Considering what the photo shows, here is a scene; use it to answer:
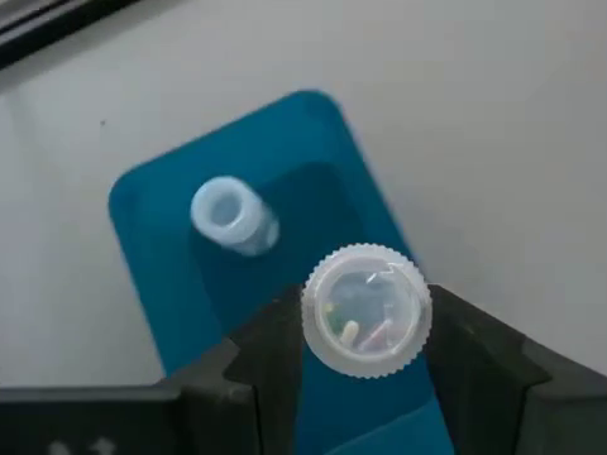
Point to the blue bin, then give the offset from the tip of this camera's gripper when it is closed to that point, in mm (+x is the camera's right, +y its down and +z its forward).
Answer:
(158,209), offset (-100, -31, 134)

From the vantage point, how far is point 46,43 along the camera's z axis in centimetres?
31.5

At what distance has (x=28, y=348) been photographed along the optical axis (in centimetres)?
27.0

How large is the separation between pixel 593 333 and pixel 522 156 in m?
0.12

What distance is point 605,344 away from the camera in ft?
0.74

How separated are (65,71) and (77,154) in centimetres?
6.8

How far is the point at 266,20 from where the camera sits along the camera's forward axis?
29.8 cm

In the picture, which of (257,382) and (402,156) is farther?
(402,156)

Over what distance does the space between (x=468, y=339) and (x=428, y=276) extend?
17.9 cm

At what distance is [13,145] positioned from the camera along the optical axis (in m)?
0.30

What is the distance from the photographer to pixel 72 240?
28.2cm

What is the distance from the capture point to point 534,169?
0.25m

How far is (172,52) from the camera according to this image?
30.1 centimetres

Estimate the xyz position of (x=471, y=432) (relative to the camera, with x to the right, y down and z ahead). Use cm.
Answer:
(3.1, 3.8, 7.4)

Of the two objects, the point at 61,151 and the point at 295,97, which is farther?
the point at 61,151

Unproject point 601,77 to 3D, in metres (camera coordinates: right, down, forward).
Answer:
(0.198, -0.100, 0.260)

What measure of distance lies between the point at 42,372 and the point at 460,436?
276mm
